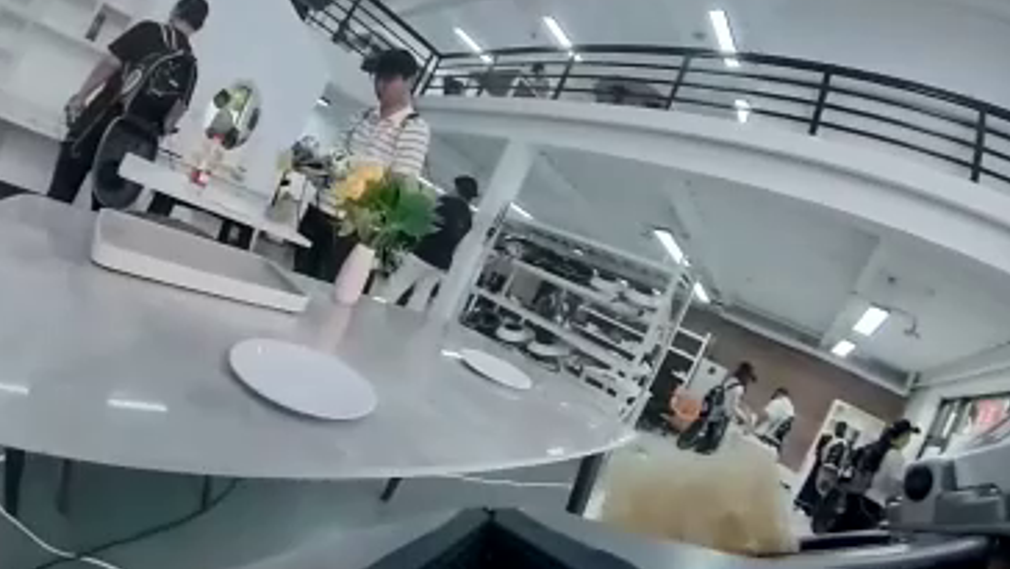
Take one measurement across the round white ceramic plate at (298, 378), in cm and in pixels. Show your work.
True size ≈ 14.7 cm
Edges: (230, 355), (375, 403)
Size in pixels = √((375 - 230)² + (403 - 355)²) = 153 px
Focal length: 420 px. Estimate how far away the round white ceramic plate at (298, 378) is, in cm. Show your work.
Depth = focal length · true size / size in pixels = 420 · 14.7 / 153 = 40.4 cm
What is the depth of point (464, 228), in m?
3.580
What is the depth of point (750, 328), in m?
4.719
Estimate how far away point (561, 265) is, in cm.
378.6
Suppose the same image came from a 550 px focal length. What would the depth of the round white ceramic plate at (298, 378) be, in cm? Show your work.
Depth = focal length · true size / size in pixels = 550 · 14.7 / 153 = 52.8 cm
